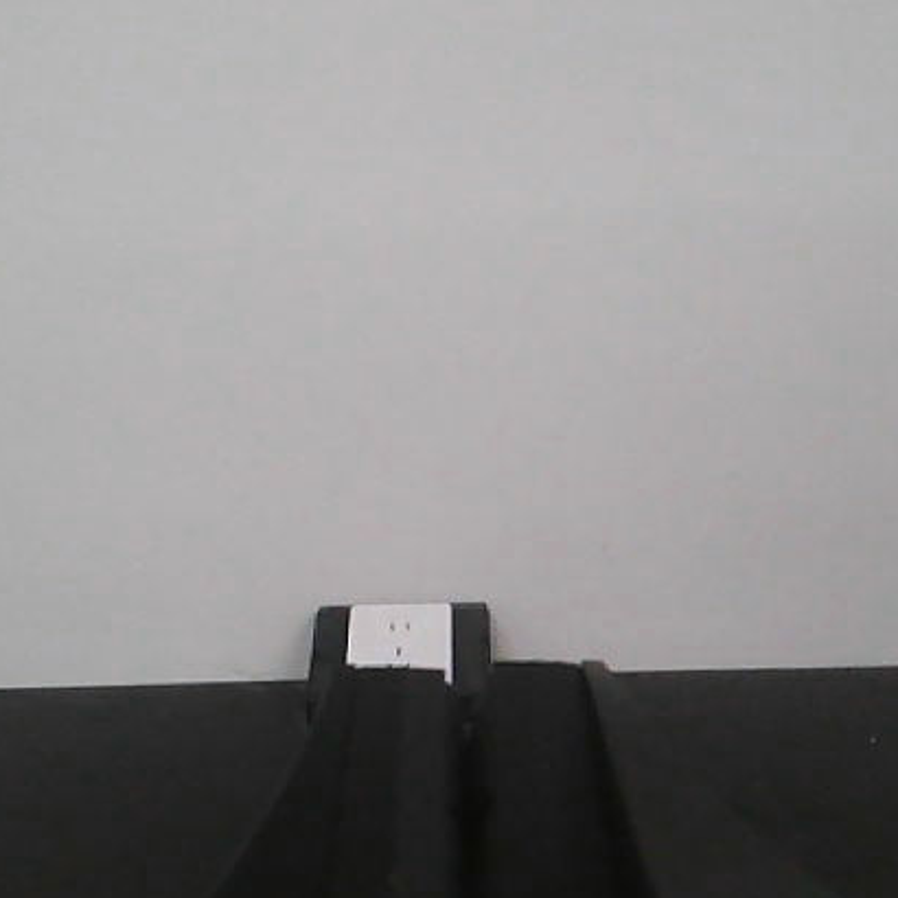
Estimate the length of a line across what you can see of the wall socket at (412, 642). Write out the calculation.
Physical size ≈ 8.4 cm
Edge pixels: (349, 642), (452, 642)
Size in pixels = 452 - 349 = 103 px
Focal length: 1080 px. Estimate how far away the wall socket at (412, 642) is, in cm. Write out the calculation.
Distance = focal length · physical size / size in pixels = 1080 · 8.4 / 103 = 88.1 cm
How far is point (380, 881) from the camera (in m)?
0.082
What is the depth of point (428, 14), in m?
0.814
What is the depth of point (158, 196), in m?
0.846
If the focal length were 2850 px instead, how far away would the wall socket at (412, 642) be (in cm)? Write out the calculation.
Distance = focal length · physical size / size in pixels = 2850 · 8.4 / 103 = 232.4 cm
